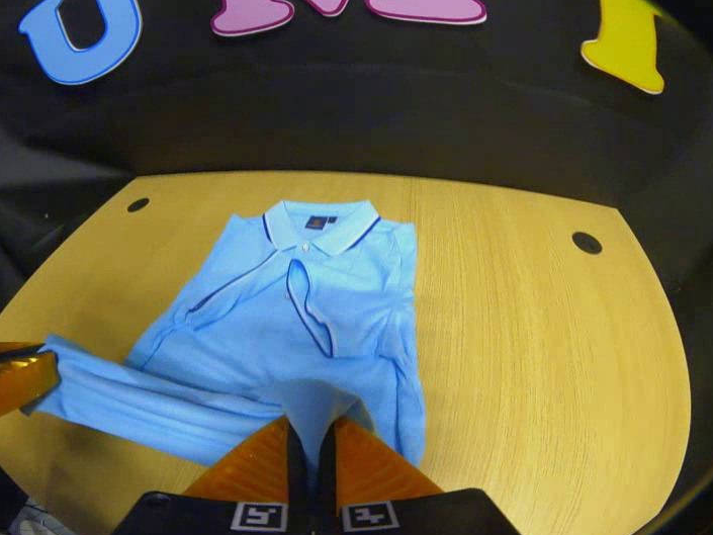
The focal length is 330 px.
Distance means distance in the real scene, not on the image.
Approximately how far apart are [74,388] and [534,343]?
0.420m

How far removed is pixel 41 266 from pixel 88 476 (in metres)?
0.548

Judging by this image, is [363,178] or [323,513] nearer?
[323,513]

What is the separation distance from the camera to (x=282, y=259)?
41.7 cm

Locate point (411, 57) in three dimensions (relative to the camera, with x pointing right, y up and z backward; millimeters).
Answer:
(89, 327, -358)

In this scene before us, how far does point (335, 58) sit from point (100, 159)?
60.7cm

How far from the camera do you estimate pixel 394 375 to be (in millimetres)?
295

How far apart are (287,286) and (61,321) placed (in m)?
0.380

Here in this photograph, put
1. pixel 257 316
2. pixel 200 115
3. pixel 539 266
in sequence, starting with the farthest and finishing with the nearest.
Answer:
pixel 200 115
pixel 539 266
pixel 257 316

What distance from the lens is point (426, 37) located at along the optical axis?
1.070ft

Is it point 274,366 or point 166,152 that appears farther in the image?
point 166,152

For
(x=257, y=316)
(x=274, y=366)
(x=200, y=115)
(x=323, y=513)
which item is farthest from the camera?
(x=200, y=115)

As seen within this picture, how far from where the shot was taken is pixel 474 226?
480mm

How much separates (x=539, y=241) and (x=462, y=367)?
0.282 meters

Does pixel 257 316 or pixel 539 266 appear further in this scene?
pixel 539 266

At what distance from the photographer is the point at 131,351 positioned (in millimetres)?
302

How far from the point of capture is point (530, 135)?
43.6cm

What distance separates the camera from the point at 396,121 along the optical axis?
0.473m

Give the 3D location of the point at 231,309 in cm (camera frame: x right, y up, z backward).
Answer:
(-14.7, -5.7, -35.9)

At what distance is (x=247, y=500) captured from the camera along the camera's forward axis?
67 millimetres

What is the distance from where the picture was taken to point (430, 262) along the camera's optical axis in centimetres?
42.1

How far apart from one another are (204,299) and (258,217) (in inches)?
8.09

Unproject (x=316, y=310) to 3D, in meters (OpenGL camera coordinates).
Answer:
(-0.044, -0.055, -0.353)
